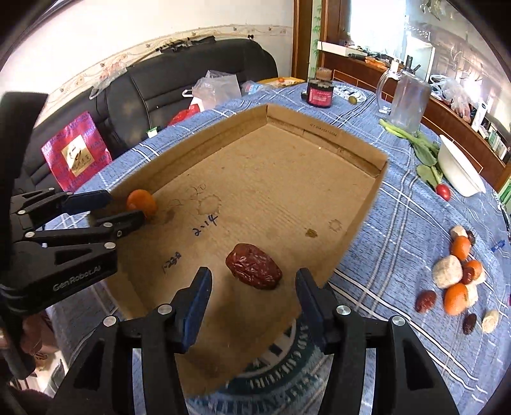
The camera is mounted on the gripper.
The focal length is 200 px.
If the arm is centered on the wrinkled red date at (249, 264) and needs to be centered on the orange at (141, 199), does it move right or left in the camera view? left
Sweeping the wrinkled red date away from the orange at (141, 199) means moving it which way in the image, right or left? right
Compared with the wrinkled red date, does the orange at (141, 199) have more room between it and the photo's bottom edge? yes
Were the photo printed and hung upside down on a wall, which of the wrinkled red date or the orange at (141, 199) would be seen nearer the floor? the orange
